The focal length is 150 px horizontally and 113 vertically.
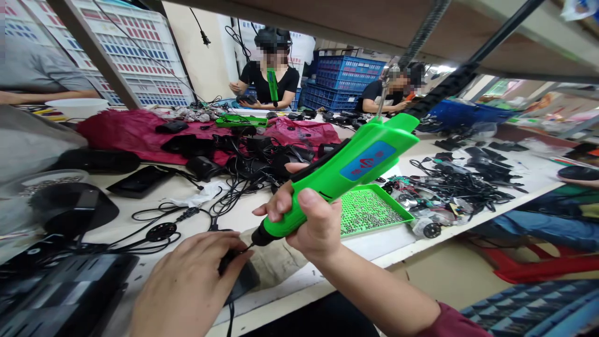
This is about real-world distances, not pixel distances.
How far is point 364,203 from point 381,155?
1.176 feet

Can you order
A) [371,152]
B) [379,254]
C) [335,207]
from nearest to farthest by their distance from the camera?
[371,152] < [335,207] < [379,254]

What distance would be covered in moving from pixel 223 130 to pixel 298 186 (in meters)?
0.737

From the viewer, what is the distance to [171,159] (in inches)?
18.39

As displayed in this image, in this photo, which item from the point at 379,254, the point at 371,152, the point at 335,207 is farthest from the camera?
the point at 379,254

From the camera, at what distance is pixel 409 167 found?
0.640m

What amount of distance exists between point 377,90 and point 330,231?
5.518ft

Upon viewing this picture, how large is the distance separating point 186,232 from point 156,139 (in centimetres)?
51.3

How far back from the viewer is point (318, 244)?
0.423 feet

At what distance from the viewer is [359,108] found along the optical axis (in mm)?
1500

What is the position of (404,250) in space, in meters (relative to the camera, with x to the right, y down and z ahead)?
(0.225, 0.227, 0.310)

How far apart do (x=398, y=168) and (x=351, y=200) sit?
37.6 cm

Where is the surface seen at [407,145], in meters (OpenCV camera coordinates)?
(0.070, -0.021, 0.094)

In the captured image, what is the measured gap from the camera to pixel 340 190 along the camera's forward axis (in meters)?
0.118

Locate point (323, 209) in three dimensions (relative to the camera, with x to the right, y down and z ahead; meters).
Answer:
(0.019, 0.039, 0.108)

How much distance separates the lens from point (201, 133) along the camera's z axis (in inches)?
25.56

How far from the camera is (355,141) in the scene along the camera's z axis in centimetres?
10.4

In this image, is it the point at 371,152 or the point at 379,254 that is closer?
the point at 371,152

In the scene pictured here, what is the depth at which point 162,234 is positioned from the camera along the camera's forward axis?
0.282 m

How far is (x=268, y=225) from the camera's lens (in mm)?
148

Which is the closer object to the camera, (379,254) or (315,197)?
(315,197)

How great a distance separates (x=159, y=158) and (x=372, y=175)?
1.984ft

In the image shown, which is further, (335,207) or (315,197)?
(335,207)
